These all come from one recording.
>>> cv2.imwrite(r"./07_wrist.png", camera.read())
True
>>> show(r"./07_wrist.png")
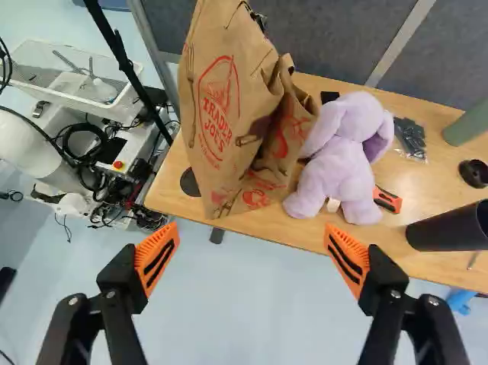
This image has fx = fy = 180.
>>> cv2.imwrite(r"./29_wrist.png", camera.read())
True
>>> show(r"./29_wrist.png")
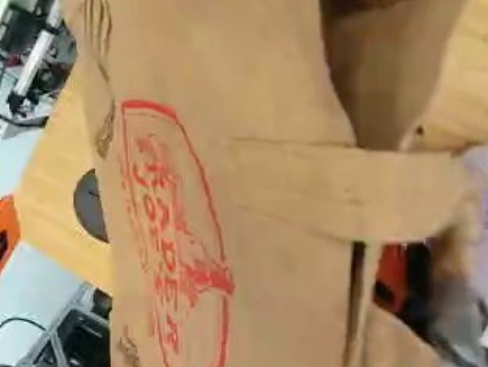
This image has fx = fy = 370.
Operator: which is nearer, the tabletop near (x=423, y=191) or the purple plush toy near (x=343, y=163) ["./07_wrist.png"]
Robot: The purple plush toy
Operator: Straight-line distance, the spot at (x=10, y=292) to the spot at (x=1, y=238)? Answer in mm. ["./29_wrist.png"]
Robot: 1305mm
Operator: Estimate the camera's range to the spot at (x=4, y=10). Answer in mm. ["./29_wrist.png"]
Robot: 518mm
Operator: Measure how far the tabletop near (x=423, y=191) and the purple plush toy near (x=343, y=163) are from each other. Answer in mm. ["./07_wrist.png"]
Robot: 311mm
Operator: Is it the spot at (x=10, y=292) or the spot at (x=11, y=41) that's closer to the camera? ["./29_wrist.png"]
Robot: The spot at (x=11, y=41)
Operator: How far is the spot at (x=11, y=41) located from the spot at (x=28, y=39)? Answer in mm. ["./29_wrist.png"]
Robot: 31mm
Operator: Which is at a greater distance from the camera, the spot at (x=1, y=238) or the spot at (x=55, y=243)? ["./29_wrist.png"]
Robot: The spot at (x=55, y=243)
